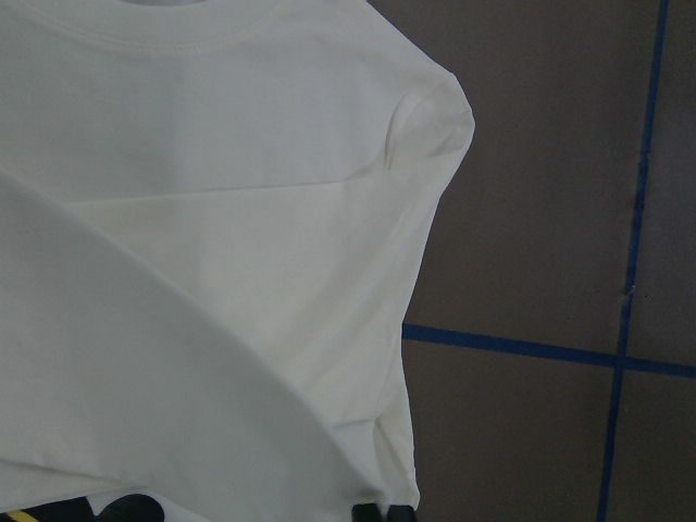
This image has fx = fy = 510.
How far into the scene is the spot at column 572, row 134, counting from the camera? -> 15.3 in
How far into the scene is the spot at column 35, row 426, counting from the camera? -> 9.4 in
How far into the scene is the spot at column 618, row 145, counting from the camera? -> 16.1 in
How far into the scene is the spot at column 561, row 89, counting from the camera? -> 15.2 in
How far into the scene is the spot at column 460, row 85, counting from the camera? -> 13.7 in
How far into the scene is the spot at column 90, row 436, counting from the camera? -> 9.7 in
